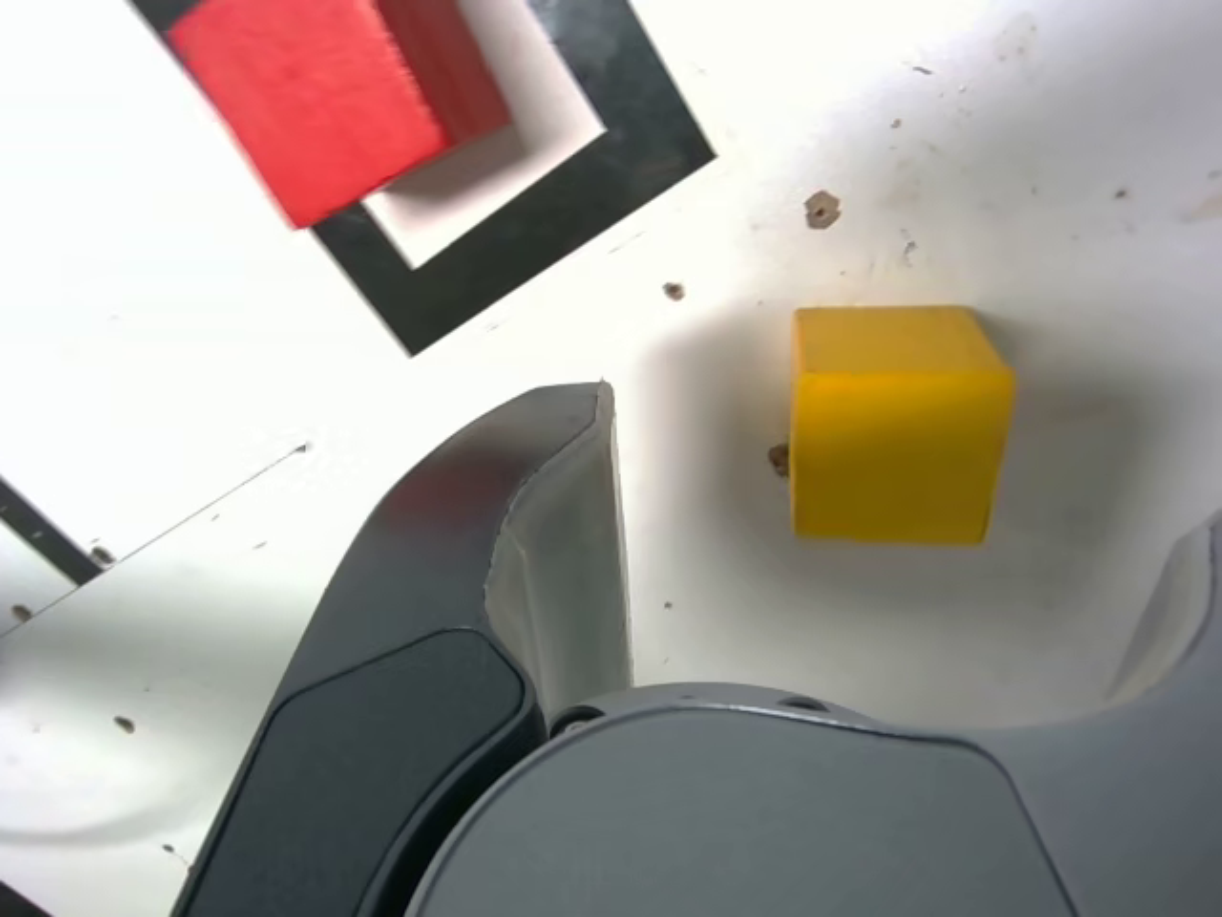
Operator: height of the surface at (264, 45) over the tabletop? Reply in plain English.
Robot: Relative to the tabletop, the height of the surface at (264, 45) is 1.6 inches.
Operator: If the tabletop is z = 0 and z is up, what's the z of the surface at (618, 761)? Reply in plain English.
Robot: Relative to the tabletop, the height of the surface at (618, 761) is 5.6 inches.
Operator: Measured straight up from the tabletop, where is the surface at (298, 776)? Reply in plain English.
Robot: Measured up from the tabletop, the surface at (298, 776) is at 5.7 inches.
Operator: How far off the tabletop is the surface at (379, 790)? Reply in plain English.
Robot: Relative to the tabletop, the height of the surface at (379, 790) is 5.7 inches.
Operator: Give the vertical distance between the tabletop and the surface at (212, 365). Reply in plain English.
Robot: The surface at (212, 365) is 0.0 inches above the tabletop.
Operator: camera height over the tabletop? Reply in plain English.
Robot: The camera is 7.0 inches above the tabletop.
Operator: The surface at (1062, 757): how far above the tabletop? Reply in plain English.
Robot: The surface at (1062, 757) is 5.4 inches above the tabletop.
